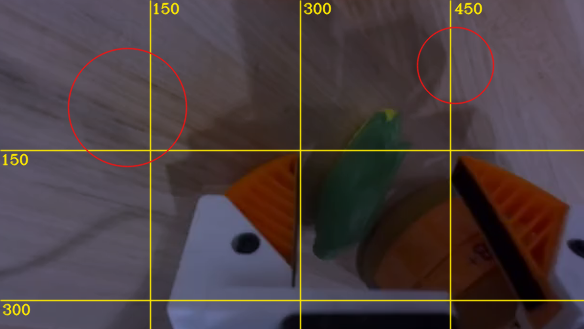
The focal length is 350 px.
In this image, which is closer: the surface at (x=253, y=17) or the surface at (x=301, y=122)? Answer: Of the two, the surface at (x=253, y=17) and the surface at (x=301, y=122), the one nearest the camera is the surface at (x=253, y=17).
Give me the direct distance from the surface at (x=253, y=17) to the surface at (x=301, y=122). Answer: From the surface at (x=253, y=17) to the surface at (x=301, y=122) it is 57 mm.
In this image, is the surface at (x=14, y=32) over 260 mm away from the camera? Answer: no
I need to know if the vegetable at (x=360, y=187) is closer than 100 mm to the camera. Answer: no
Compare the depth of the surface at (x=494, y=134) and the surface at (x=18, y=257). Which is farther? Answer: Out of the surface at (x=494, y=134) and the surface at (x=18, y=257), the one further from the camera is the surface at (x=494, y=134).
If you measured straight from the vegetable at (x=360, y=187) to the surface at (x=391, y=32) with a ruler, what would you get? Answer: As the crow flies, the vegetable at (x=360, y=187) to the surface at (x=391, y=32) is 83 mm.
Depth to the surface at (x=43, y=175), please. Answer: The camera sees the surface at (x=43, y=175) at a depth of 149 mm.
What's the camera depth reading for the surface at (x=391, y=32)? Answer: The distance from the camera to the surface at (x=391, y=32) is 173 mm.
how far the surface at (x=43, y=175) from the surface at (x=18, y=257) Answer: The Euclidean distance from the surface at (x=43, y=175) to the surface at (x=18, y=257) measures 49 mm.
